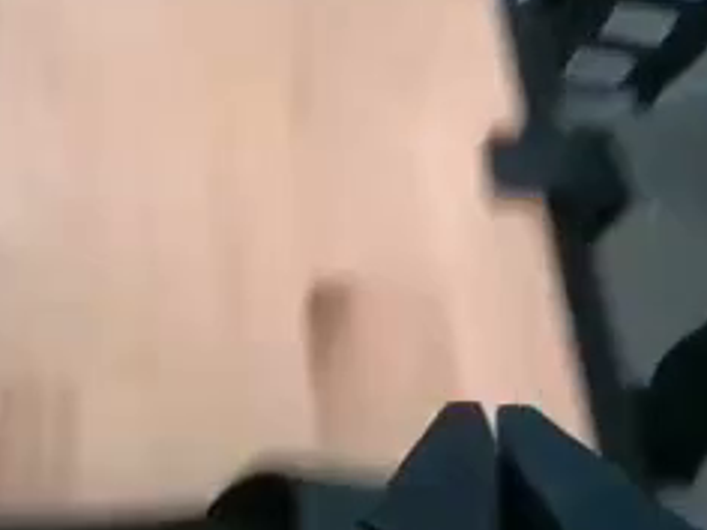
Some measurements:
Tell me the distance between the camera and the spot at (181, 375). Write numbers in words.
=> Twenty-eight centimetres
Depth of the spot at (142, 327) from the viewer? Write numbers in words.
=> Twenty-eight centimetres
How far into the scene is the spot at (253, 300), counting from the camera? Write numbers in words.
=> Thirty centimetres
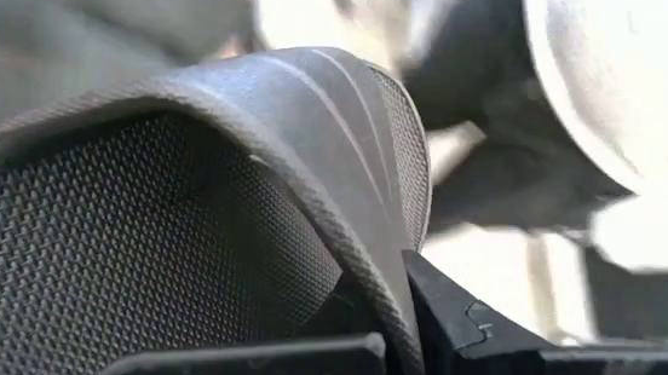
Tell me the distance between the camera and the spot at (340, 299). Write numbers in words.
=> Seven centimetres
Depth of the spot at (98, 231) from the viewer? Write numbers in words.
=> Eleven centimetres
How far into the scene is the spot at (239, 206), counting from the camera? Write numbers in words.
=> Fifteen centimetres
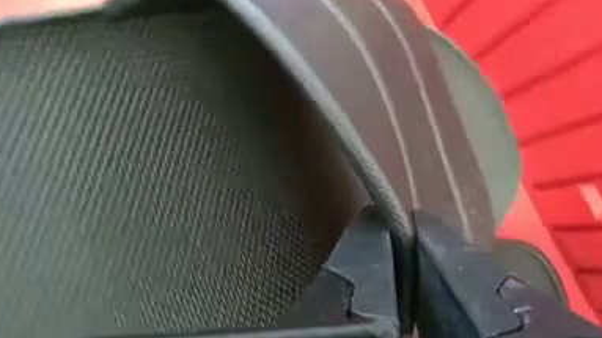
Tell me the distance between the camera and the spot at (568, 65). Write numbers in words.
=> Twenty-six centimetres
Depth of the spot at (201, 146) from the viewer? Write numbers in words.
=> Sixteen centimetres
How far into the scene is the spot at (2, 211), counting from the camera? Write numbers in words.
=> Fifteen centimetres
